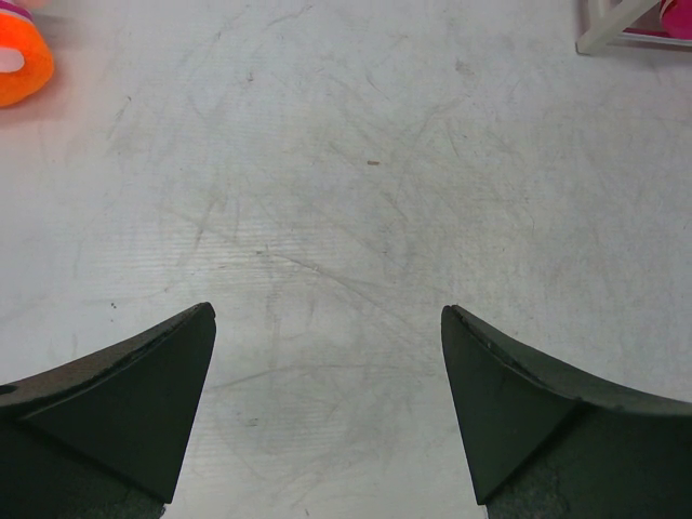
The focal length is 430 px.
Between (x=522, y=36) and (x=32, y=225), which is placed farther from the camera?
(x=522, y=36)

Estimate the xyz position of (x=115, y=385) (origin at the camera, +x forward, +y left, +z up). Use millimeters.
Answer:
(84, 46, -24)

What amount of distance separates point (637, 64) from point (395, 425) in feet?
1.410

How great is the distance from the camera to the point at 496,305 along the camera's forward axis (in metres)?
0.370

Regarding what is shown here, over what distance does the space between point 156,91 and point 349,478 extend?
1.122 ft

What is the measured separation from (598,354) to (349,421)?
23.6 cm

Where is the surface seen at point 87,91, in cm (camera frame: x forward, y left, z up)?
(32.5, 19.9, 13.4)

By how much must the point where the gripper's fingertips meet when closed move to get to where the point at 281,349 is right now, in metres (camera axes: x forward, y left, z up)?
(0.183, 0.044, -0.050)

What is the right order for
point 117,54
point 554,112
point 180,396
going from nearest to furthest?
point 180,396
point 117,54
point 554,112

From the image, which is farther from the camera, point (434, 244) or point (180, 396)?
point (434, 244)

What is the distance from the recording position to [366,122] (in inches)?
14.40

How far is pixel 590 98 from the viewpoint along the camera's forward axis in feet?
1.353

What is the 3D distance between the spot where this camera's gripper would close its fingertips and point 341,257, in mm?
201

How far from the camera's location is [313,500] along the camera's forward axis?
325 millimetres

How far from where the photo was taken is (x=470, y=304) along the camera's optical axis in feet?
1.202

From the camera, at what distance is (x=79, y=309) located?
308 millimetres

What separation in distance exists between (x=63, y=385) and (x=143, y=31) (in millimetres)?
352

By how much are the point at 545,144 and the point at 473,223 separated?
110mm

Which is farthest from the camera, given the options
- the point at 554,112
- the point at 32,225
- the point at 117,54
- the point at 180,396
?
the point at 554,112

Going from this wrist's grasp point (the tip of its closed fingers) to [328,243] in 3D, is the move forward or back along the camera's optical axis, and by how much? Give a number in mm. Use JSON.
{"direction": "forward", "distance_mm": 199}

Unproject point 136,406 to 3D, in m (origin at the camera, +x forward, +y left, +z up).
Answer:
(0.093, 0.046, -0.031)

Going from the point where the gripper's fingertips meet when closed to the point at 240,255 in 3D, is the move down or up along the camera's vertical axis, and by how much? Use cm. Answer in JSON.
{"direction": "up", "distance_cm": 2.4}

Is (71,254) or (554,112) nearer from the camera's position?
(71,254)

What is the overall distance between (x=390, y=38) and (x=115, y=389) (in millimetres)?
382

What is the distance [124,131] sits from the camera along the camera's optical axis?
0.328 m

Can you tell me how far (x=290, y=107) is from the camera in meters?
0.355

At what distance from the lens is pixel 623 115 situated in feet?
1.371
